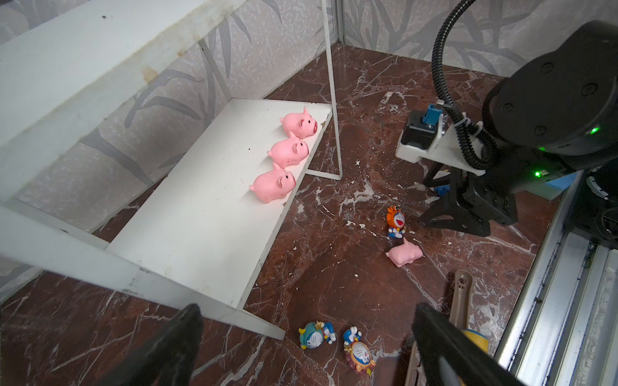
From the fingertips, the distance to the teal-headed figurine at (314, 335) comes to twenty-four centimetres.
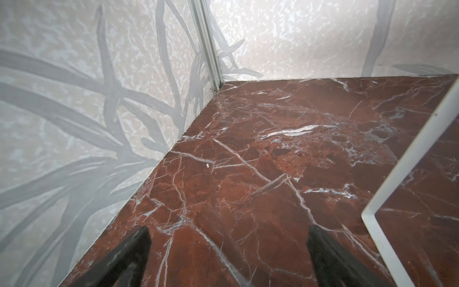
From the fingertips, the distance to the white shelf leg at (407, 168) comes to fourteen centimetres.
